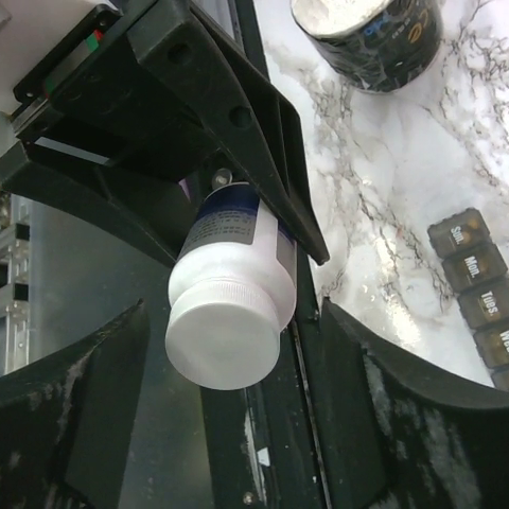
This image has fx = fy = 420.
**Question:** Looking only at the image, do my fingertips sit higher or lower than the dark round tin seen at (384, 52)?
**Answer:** lower

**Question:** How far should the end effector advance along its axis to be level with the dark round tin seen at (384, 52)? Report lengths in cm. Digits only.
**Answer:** 26.1

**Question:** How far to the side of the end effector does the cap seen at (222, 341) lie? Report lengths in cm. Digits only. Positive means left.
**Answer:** 0.4

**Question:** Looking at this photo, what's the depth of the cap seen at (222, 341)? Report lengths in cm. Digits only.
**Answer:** 13.8

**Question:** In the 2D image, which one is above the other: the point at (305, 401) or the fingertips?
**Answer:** the fingertips

